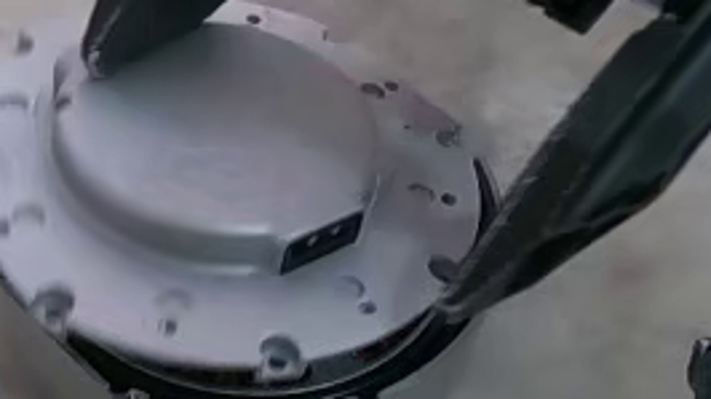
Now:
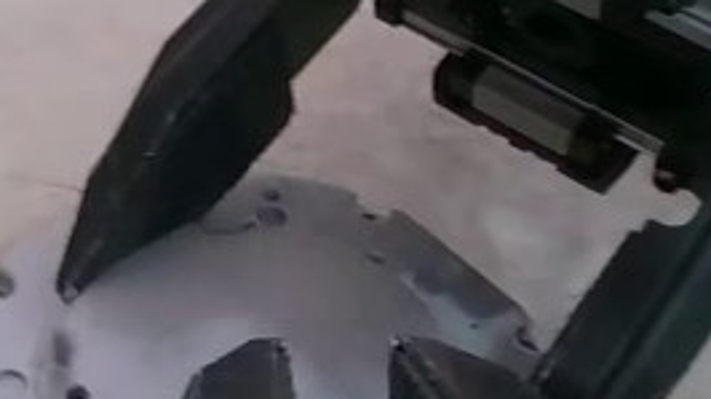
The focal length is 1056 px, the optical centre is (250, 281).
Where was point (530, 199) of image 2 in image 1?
[443, 22]
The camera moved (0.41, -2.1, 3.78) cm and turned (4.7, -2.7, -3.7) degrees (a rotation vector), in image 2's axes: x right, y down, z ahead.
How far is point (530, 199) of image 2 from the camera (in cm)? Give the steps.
Same point in image 1: (443, 22)
Lens distortion: small
Without the rotation = (443, 22) rotated by (-4.7, 2.7, 3.7) degrees = (505, 124)
Disparity in y = 124 - 199 = -75 px
Pixels from centre = 124 - 281 = -157 px
Depth = (focal length × move down - pixels from centre × move ahead) / disparity = (1056 × (-2.1) - (-157) × 3.78) / (-75) = (-2217.6 - (-593.46)) / (-75) = -1624.14 / (-75) = 21.7 cm
